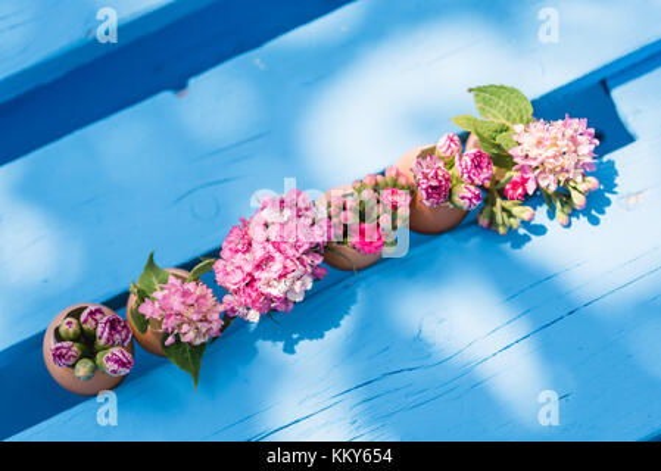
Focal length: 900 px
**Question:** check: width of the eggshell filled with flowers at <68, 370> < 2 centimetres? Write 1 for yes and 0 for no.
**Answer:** 0

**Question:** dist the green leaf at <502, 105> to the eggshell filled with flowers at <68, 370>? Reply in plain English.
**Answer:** Straight line: 25.0 centimetres.

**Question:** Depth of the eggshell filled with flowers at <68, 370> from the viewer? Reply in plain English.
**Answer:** I'd say 43.7 centimetres.

